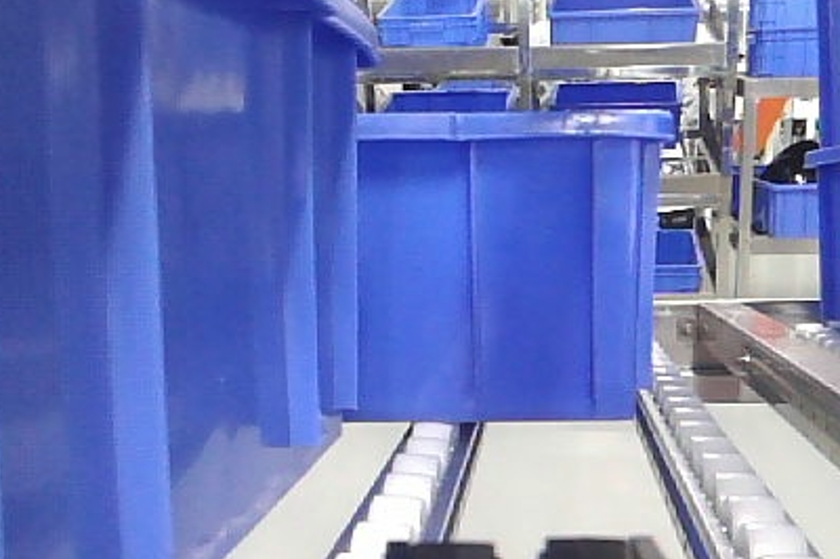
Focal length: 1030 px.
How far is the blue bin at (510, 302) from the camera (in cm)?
57.4
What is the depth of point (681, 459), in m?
0.524
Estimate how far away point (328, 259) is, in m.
0.440
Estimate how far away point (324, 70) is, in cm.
40.8
